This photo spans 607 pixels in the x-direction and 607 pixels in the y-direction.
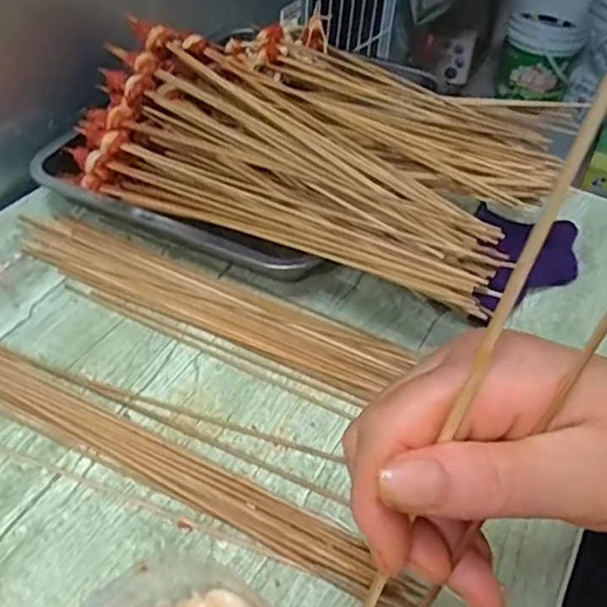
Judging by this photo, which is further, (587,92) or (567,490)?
(587,92)

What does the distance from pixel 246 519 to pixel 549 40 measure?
8.394ft

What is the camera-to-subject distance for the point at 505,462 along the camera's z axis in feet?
0.551

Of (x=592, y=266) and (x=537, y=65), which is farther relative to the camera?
(x=537, y=65)

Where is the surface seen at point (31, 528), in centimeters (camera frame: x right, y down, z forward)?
(-16.1, 13.3, 36.3)

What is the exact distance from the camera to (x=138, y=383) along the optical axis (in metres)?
0.443

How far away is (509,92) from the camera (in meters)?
2.480

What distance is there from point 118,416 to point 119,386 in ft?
0.092

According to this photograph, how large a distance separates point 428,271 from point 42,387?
0.921ft

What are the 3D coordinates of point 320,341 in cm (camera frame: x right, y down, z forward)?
(1.3, 2.9, 47.3)

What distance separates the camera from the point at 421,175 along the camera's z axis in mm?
512

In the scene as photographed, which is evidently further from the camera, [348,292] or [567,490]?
[348,292]

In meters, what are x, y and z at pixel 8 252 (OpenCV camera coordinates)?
(-0.255, -0.044, 0.533)

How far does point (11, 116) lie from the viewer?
0.621 meters

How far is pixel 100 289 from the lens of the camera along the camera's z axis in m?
0.507

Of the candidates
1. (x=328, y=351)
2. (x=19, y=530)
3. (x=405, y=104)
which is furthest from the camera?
(x=405, y=104)

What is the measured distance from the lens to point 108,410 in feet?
1.388

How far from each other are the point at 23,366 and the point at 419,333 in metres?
0.299

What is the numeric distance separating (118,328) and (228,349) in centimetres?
8.9

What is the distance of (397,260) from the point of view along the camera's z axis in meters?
0.434

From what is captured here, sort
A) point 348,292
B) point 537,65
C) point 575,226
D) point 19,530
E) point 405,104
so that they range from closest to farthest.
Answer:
point 19,530, point 348,292, point 575,226, point 405,104, point 537,65

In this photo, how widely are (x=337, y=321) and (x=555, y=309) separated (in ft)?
0.612

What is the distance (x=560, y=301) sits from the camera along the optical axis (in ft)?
1.707
